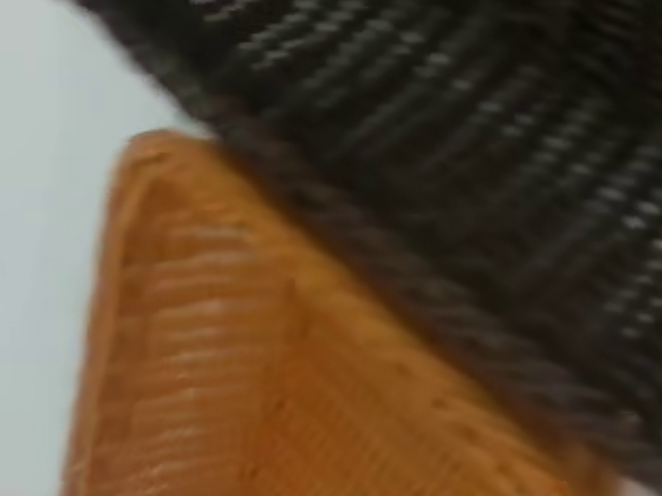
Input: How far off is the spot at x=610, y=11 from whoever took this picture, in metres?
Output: 0.350 m
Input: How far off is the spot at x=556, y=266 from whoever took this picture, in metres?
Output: 0.319 m
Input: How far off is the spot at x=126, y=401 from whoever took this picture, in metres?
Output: 0.493 m
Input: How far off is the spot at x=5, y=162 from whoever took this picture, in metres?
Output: 0.613 m
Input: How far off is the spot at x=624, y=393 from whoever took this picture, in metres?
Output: 0.295 m
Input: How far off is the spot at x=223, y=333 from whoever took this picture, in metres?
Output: 0.484 m
